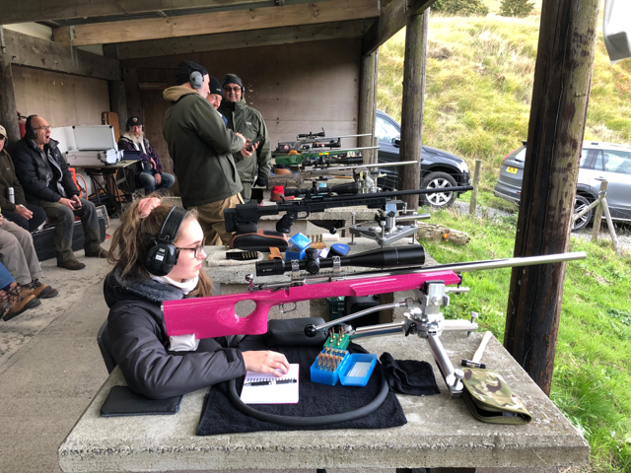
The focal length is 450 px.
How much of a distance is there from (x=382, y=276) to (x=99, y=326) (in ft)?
10.9

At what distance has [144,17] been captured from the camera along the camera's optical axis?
7.32 metres

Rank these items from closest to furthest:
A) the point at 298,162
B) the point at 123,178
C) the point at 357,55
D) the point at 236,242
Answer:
the point at 236,242, the point at 298,162, the point at 123,178, the point at 357,55

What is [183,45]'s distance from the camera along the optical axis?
30.4 feet

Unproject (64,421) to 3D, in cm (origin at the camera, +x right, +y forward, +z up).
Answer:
(-157, 280, -116)

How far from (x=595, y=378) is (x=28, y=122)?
21.4 ft

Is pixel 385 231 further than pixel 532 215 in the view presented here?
Yes

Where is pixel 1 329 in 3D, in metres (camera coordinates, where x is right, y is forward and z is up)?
(-2.85, 4.05, -0.84)

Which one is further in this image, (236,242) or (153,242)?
(236,242)

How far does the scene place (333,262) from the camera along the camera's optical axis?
1735 mm

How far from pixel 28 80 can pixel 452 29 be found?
72.8 feet

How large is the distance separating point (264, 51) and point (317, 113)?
1721 mm

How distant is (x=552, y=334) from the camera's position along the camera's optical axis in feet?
7.82

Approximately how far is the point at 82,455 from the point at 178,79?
10.2 ft

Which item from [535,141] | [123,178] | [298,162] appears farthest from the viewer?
[123,178]

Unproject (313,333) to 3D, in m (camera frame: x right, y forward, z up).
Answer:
(-0.01, 1.76, -0.38)

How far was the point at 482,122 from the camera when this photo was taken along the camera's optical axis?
18359 mm

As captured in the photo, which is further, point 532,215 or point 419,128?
point 419,128

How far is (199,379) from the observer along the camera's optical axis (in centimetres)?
148

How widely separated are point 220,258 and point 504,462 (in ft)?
7.07

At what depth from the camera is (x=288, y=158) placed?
257 inches

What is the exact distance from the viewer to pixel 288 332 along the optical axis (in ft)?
6.17

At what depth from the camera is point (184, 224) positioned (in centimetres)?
169
